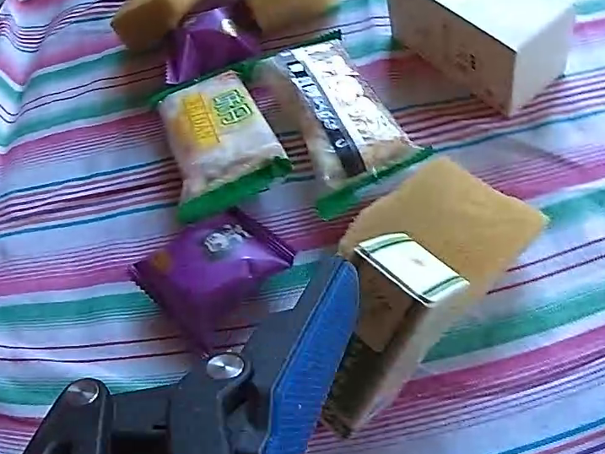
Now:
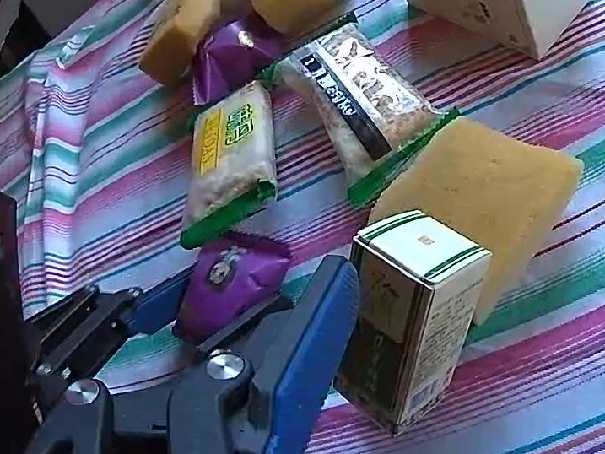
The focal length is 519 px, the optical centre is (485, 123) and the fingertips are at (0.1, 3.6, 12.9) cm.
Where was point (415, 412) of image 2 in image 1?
[367, 420]
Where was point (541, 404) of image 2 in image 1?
[477, 427]
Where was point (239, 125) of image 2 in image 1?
[232, 108]
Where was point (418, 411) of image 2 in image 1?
[369, 420]
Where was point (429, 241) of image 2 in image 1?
[421, 263]
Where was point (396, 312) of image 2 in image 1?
[385, 324]
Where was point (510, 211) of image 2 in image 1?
[483, 249]
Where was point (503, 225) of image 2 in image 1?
[476, 261]
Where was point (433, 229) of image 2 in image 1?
[421, 253]
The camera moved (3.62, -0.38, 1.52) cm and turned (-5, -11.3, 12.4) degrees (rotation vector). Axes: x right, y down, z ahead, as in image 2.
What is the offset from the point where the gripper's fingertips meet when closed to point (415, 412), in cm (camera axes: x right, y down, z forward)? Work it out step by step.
In image 1: (367, 420)
Lens distortion: large, but it has little effect on this depth
Corrected for the turn = (367, 420) rotated by (5, 11.3, -12.4) degrees = (531, 366)
Shift in x = 531 - 415 = 116 px
Pixels from centre = 531 - 485 = 46 px
Depth = (focal length * move right - pixels from centre * move ahead) / shift = (519 * 3.62 - 46 * 1.52) / 116 = (1878.78 - 69.92) / 116 = 1808.86 / 116 = 15.6 cm
Right of the camera ~ -2.4 cm
Down from the camera ~ 9.8 cm
Offset = (right, down, depth) - fingertips = (-2.4, 9.8, 15.6) - (0.1, 3.6, 12.9) = (-2.5, 6.2, 2.7) cm
Would the fingertips close on that exact spot? no
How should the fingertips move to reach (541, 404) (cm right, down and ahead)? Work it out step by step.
In image 1: (477, 427)
Lens distortion: large, but it has little effect on this depth
Corrected for the turn = (477, 427) rotated by (5, 11.3, -12.4) degrees = (638, 361)
Shift in x = 638 - 541 = 97 px
Pixels from centre = 638 - 485 = 153 px
Depth = (focal length * move right - pixels from centre * move ahead) / shift = (519 * 3.62 - 153 * 1.52) / 97 = (1878.78 - 232.56) / 97 = 1646.22 / 97 = 17.0 cm
Right of the camera ~ 2.0 cm
Down from the camera ~ 10.3 cm
Offset = (right, down, depth) - fingertips = (2.0, 10.3, 17.0) - (0.1, 3.6, 12.9) = (1.9, 6.7, 4.1) cm
Would the fingertips close on that exact spot? no
